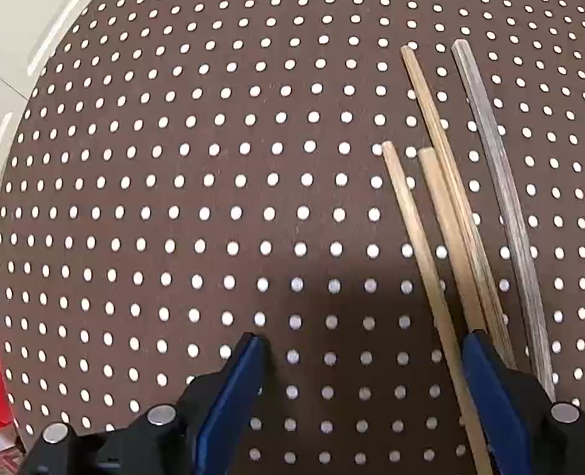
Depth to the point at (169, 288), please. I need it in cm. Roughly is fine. 13 centimeters
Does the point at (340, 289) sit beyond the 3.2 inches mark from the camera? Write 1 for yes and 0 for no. 1
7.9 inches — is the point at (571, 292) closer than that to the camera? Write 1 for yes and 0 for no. 1
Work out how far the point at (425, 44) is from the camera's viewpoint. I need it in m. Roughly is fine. 0.13 meters
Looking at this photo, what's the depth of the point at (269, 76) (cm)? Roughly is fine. 14 centimeters
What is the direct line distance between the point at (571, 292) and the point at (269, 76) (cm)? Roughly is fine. 14 centimeters
